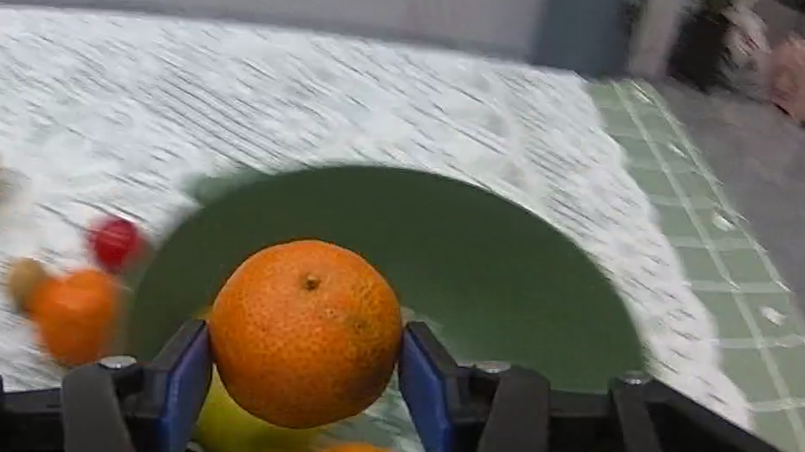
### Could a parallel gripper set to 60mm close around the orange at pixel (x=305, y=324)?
yes

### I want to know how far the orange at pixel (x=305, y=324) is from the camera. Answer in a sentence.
The distance between the lens and the orange at pixel (x=305, y=324) is 130mm.

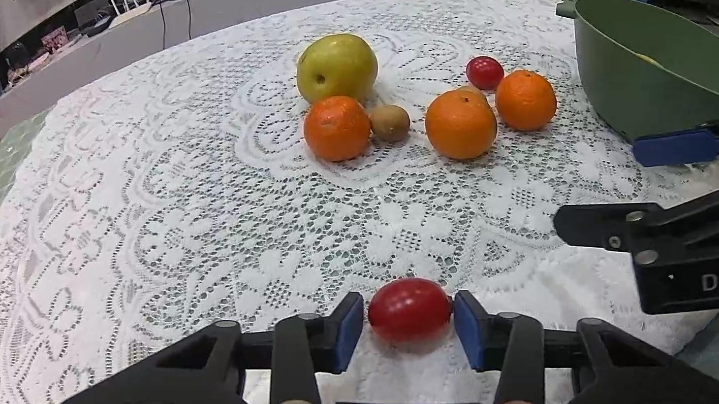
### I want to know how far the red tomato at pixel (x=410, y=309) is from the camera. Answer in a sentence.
The distance between the lens and the red tomato at pixel (x=410, y=309) is 148mm.

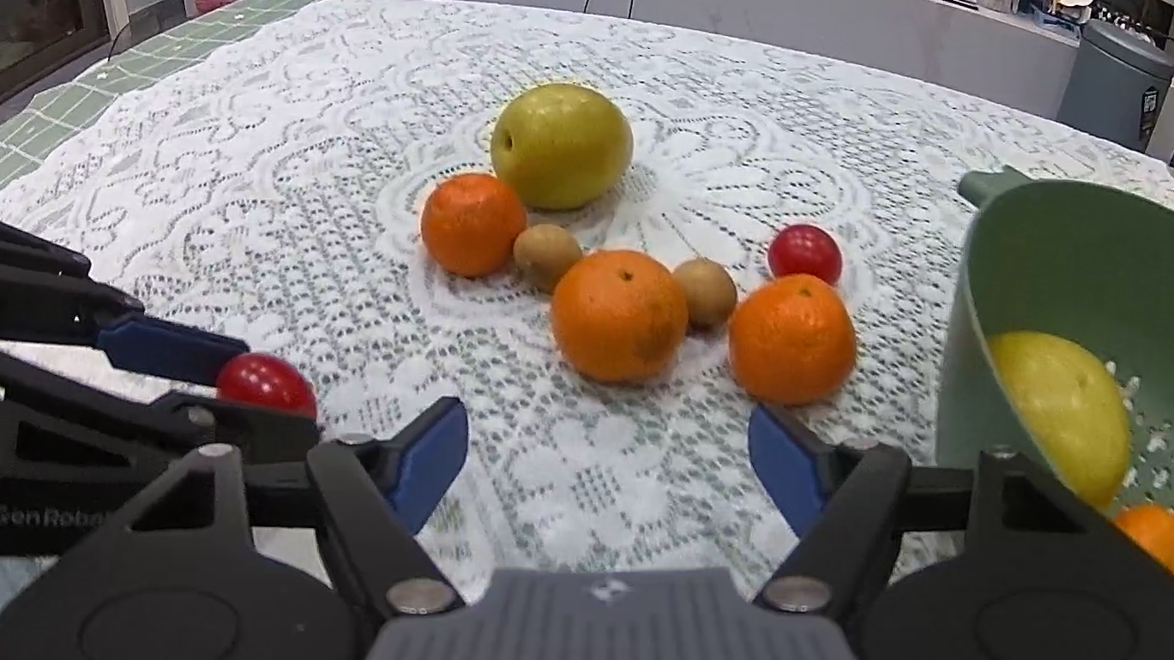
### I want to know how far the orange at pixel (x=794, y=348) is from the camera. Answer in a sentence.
The distance between the lens and the orange at pixel (x=794, y=348) is 200mm.

